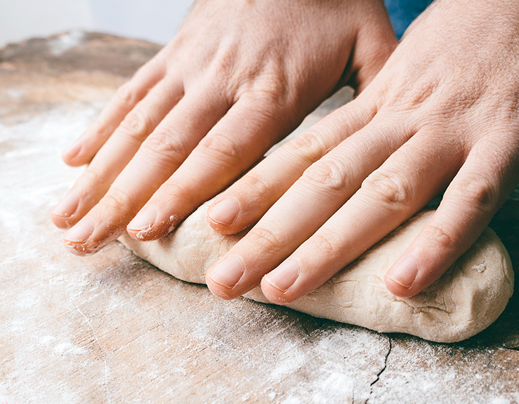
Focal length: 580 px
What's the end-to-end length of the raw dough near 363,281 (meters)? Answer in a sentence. The actual length of the raw dough near 363,281 is close to 0.170 m.
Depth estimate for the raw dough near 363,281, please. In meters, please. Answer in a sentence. From the look of it, the raw dough near 363,281 is 0.256 m from the camera.
